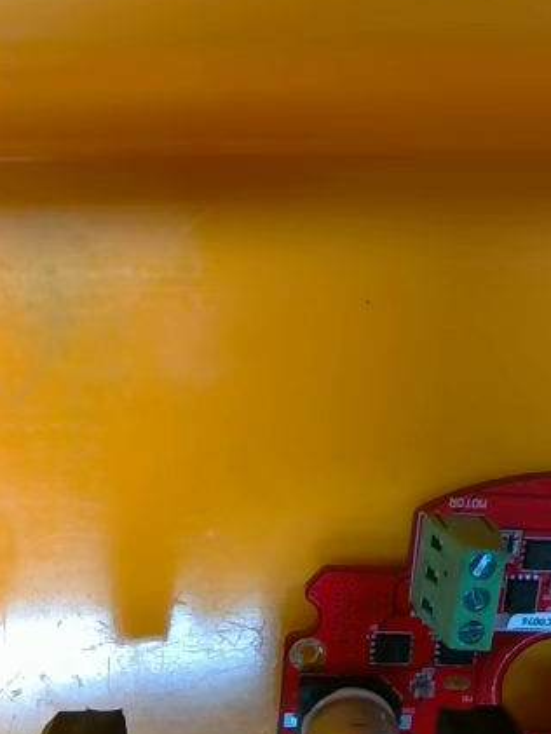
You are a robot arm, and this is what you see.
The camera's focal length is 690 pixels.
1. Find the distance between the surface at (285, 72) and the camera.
The surface at (285, 72) sits about 9.1 cm away.
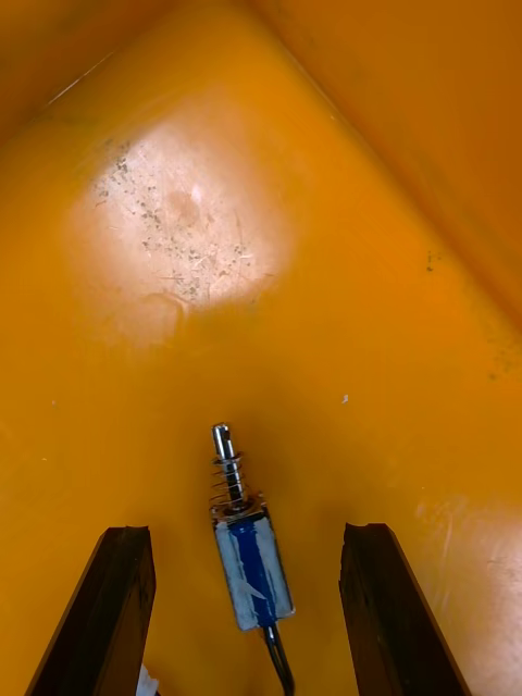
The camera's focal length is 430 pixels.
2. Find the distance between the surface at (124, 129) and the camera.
The surface at (124, 129) sits about 12.4 cm away.
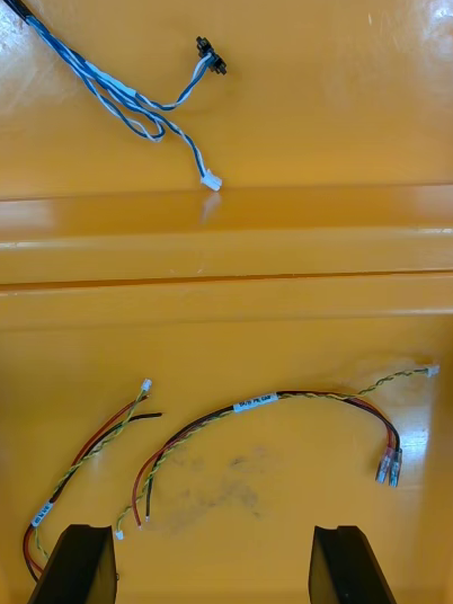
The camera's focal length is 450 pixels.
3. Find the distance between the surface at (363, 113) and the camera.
The surface at (363, 113) sits about 18.7 cm away.
